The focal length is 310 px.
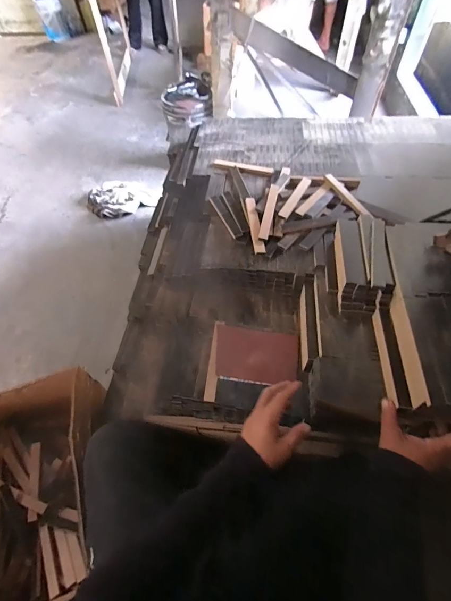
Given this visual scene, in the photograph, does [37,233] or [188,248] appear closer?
[188,248]

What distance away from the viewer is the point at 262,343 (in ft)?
2.04

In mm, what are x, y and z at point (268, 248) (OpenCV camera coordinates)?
(94, -114, 678)

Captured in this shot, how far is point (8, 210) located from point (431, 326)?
2.14m

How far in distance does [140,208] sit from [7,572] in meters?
1.53

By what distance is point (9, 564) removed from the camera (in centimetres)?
68.7

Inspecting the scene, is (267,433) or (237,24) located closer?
(267,433)

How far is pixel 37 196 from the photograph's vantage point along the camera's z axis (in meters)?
1.85

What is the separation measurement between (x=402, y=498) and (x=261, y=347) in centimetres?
31.2

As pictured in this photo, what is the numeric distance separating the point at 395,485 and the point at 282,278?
1.302 feet

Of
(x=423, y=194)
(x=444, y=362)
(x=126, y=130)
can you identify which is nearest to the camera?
(x=444, y=362)

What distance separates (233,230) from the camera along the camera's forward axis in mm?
708

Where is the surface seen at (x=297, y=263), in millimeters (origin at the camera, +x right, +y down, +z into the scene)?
(153, -79, 659)

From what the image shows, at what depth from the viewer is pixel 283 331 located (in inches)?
25.25

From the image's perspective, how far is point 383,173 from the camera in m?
0.84

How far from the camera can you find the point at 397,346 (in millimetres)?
507

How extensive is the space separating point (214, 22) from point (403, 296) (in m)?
1.50

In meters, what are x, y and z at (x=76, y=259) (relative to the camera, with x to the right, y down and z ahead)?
(-0.727, -0.202, 1.467)

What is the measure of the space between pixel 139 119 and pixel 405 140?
2173 mm

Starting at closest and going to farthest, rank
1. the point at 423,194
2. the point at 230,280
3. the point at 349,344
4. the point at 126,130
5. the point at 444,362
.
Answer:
1. the point at 444,362
2. the point at 349,344
3. the point at 230,280
4. the point at 423,194
5. the point at 126,130

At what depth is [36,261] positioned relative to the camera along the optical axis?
4.869 ft

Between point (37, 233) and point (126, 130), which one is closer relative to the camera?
point (37, 233)

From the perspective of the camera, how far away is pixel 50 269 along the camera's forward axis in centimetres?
143.4
